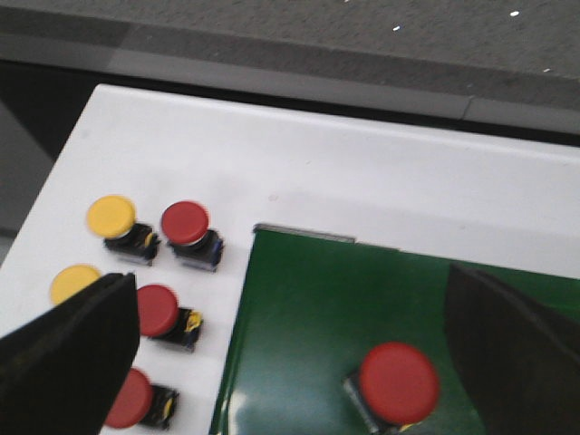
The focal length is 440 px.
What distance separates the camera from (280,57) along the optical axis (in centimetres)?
43.3

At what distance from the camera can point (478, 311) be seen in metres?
0.09

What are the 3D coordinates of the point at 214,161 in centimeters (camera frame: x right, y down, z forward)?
(-7.9, -3.7, 46.0)

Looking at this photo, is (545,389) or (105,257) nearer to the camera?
(545,389)

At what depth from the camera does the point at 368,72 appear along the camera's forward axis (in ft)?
1.40

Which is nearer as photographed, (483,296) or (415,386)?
(483,296)

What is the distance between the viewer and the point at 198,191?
44.2cm

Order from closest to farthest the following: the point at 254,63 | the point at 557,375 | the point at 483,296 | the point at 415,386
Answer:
the point at 557,375 → the point at 483,296 → the point at 415,386 → the point at 254,63

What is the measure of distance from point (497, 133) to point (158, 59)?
1.210 ft

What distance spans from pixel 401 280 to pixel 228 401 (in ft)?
0.47

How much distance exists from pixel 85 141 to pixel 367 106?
30.4 cm

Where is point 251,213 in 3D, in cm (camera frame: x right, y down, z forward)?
(-3.8, 1.5, 42.8)

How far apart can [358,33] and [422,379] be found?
31.3 centimetres

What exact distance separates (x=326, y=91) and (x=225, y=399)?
314 millimetres

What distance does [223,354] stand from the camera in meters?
0.36

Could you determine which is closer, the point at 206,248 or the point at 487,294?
the point at 487,294

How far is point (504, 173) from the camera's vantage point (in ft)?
1.47

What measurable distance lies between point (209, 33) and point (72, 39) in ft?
0.54

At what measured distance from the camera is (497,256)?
0.40 m

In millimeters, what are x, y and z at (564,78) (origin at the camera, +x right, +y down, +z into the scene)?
(235, -102, 385)

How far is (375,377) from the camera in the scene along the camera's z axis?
0.716 ft

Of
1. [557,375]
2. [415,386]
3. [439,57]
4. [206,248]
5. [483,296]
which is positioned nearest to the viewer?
[557,375]

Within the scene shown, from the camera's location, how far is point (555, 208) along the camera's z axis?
0.42 metres
